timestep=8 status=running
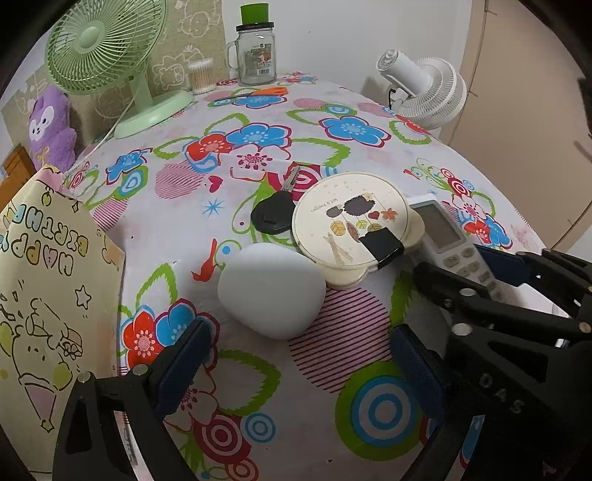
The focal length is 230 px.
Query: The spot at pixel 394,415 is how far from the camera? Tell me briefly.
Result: Approximately 88 mm.
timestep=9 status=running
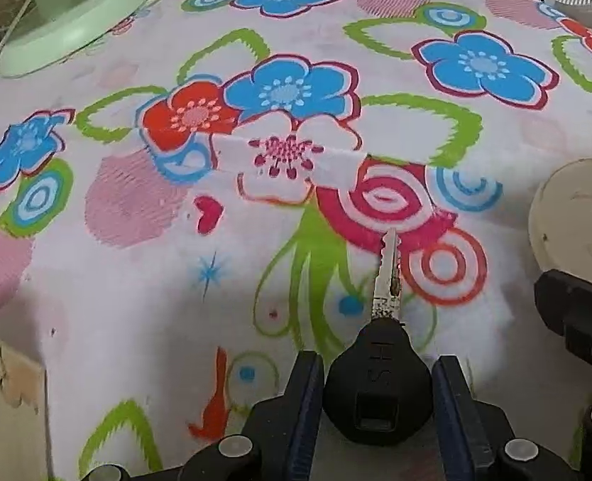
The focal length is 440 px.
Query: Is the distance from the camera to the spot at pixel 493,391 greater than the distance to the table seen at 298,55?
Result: no
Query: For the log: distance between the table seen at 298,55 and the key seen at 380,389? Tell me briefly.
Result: Approximately 200 mm.
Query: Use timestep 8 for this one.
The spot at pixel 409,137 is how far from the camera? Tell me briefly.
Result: 232 mm or so.
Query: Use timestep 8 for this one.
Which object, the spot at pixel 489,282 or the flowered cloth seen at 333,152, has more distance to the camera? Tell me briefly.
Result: I'd go with the flowered cloth seen at 333,152.
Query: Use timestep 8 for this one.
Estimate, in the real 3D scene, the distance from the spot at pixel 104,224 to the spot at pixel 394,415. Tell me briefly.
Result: About 268 mm.
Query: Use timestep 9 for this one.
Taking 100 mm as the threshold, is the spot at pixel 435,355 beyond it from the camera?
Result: yes
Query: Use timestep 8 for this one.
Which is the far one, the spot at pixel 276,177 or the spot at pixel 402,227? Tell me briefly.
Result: Looks like the spot at pixel 276,177.
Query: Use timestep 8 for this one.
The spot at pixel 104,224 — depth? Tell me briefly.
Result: Maybe 157 mm.
